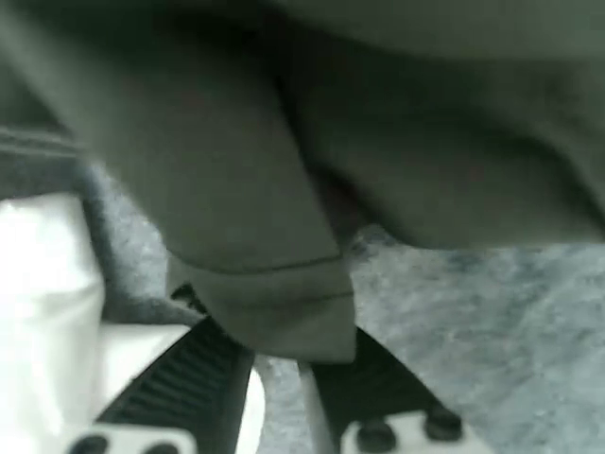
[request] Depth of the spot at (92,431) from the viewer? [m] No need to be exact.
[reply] 0.07 m
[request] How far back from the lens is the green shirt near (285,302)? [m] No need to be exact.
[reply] 0.11 m
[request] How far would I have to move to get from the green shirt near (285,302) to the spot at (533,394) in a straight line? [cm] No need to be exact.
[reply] 10 cm
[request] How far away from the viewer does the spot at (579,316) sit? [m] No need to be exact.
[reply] 0.13 m
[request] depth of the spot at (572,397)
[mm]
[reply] 143 mm
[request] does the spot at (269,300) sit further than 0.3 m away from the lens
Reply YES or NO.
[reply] NO
